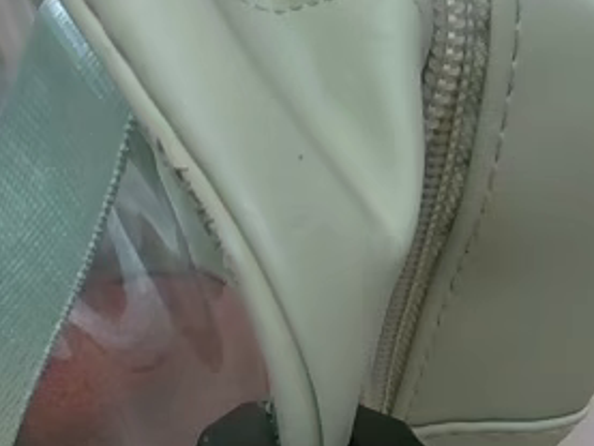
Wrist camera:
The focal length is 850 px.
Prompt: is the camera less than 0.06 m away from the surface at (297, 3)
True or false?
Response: false

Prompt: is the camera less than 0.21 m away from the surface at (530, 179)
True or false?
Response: true

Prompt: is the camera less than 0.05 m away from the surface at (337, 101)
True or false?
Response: false

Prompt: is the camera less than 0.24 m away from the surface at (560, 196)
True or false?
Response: true

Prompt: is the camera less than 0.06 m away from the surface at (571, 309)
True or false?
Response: false

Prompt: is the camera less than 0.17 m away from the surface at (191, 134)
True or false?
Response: true

